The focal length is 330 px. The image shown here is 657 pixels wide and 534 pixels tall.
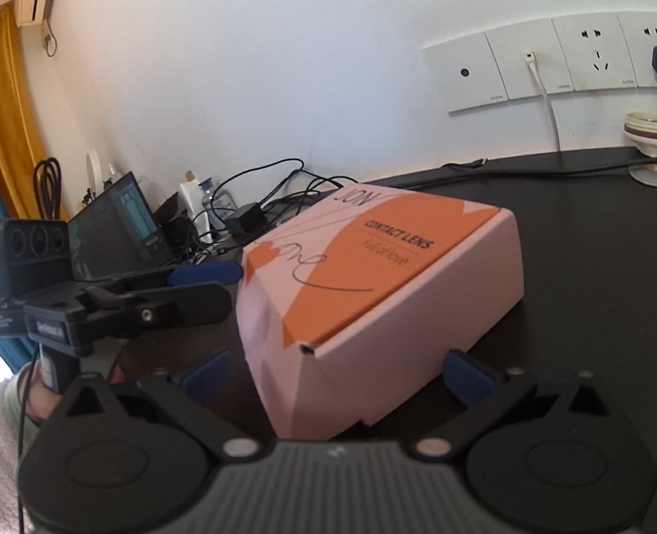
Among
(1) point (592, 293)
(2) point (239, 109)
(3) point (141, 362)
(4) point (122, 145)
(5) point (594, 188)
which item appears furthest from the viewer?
(4) point (122, 145)

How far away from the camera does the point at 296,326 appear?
4.56 inches

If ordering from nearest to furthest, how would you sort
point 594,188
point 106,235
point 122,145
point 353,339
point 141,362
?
point 353,339 → point 594,188 → point 141,362 → point 106,235 → point 122,145

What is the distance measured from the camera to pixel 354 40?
37.1cm

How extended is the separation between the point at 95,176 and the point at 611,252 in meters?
1.342

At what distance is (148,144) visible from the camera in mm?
857

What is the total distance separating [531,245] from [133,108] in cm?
106.0

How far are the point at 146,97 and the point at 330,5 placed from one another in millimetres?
639

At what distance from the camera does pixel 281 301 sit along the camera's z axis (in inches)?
5.37

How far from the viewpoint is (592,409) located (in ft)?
0.202

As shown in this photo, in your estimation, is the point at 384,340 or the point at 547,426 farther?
the point at 384,340

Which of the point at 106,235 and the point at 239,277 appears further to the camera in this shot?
the point at 106,235

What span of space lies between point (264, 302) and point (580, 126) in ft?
1.269

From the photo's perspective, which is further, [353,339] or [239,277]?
[239,277]

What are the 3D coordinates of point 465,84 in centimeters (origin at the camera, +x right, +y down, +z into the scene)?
(16.4, -22.2, 32.8)

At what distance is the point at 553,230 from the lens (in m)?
0.198

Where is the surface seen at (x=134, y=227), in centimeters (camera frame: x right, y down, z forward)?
(-45.5, -9.4, 66.8)

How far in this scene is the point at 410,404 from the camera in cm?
14.3

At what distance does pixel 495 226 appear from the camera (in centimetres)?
12.6

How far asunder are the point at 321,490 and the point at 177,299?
115 millimetres

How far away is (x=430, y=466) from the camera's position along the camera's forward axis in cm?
4.8

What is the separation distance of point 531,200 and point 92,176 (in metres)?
1.322

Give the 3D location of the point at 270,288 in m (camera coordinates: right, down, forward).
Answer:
(-0.027, 0.010, 0.152)
